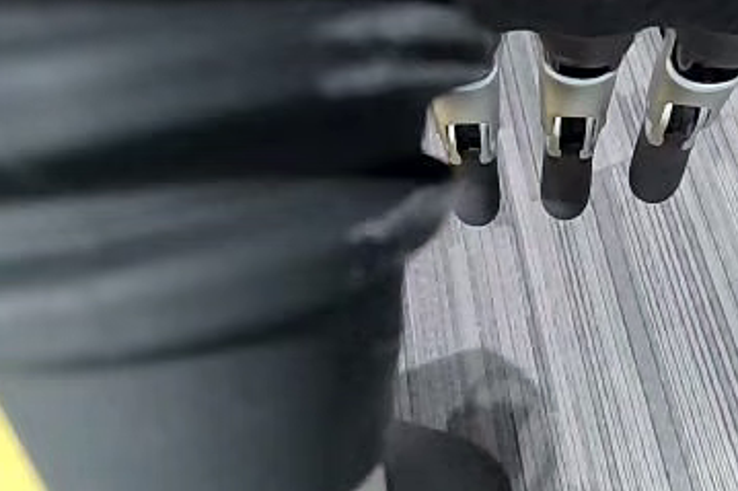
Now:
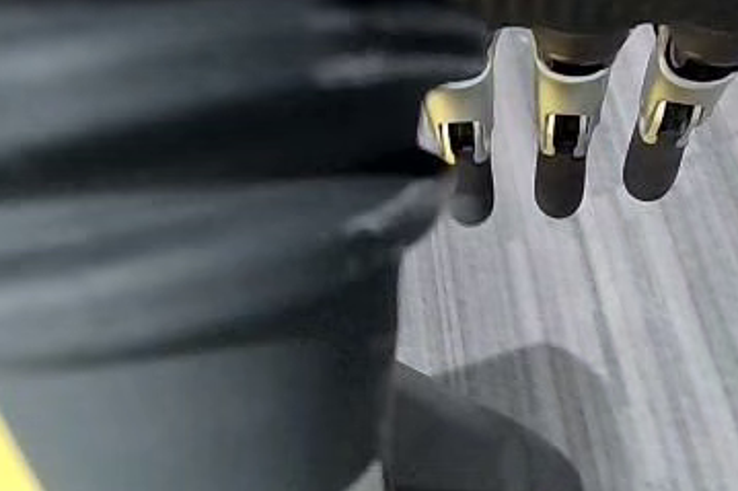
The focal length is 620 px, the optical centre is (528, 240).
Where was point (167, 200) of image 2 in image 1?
on the gripper
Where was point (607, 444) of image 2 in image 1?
[534, 446]
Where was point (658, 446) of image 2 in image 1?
[581, 449]
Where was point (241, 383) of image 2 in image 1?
on the gripper
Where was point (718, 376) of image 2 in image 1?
[639, 382]
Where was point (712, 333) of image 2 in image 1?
[635, 339]
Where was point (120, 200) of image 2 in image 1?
on the gripper
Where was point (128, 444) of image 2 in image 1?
on the gripper
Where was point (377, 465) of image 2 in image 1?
on the gripper
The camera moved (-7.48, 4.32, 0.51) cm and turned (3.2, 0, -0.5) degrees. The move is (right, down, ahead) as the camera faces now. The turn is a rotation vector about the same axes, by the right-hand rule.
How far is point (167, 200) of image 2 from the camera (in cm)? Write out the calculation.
Match in image 1: it moves with the camera, so can't triangulate
Estimated depth ≈ 4.3 cm
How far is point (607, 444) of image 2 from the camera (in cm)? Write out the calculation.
Match in image 1: (534, 446)
Lens distortion: small
With the camera's turn undone = (534, 446) rotated by (-3.2, 0, 0.5) degrees = (532, 485)
Parallax in x = 532 - 607 = -75 px
Pixels from centre = 532 - 528 = 4 px
Depth = (focal length · move right - pixels from centre · move ahead) / parallax = (620 · (-7.48) - 4 · 0.51) / (-75) = (-4637.6 - 2.04) / (-75) = -4639.64 / (-75) = 61.9 cm
